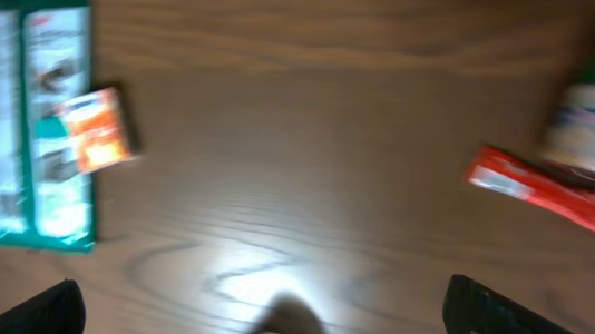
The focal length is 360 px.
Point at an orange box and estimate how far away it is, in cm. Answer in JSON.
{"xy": [90, 114], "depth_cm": 35.1}
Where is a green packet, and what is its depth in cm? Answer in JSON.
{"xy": [33, 21], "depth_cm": 37.9}
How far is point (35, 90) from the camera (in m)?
0.383
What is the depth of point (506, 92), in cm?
30.0
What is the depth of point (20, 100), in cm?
38.8
